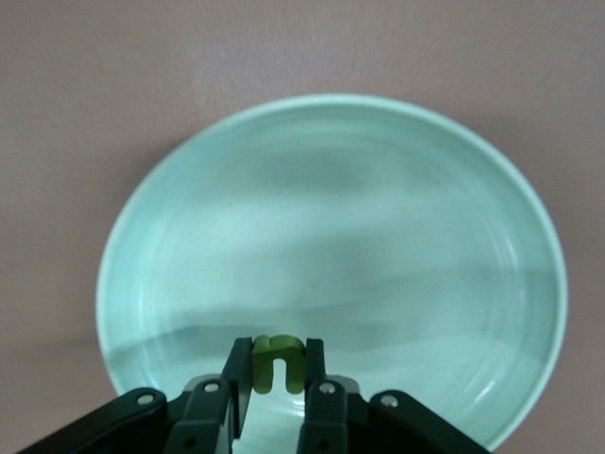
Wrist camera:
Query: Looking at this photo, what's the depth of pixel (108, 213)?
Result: 16.7 cm
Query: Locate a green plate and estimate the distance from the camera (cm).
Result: (358, 227), 16.4 cm
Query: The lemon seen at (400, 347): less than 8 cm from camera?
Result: This photo doesn't show any lemon.
